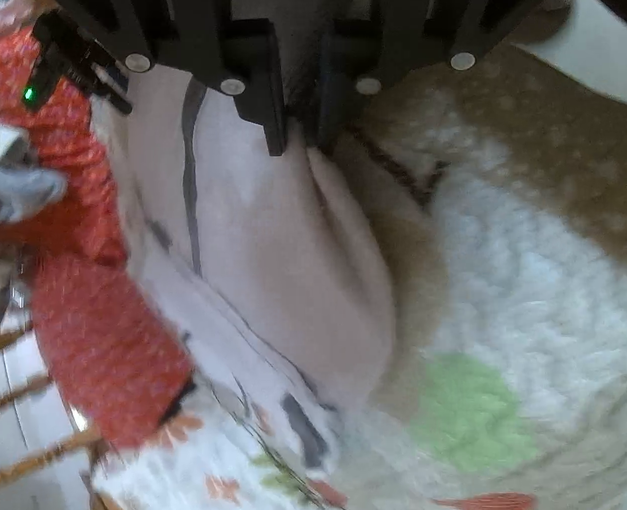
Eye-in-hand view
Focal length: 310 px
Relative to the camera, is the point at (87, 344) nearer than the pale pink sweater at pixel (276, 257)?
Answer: no
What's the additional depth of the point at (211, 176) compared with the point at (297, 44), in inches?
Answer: ~4.1 inches
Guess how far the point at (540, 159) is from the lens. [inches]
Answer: ~3.9 inches
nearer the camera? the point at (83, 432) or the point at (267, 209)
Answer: the point at (267, 209)
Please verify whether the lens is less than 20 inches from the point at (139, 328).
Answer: no
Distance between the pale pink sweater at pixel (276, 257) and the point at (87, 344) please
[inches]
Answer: ~29.8 inches
